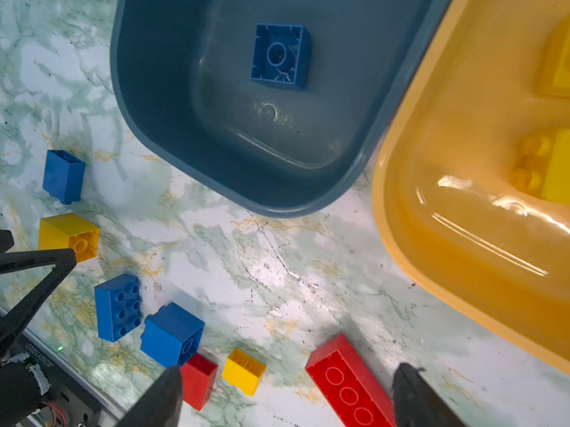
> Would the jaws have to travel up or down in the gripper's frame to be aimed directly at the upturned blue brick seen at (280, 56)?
Move up.
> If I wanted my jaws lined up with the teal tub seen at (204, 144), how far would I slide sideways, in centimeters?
Approximately 5.3 cm left.
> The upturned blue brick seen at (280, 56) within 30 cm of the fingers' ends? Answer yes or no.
yes
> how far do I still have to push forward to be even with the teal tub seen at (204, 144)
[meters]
Looks like 0.148 m.
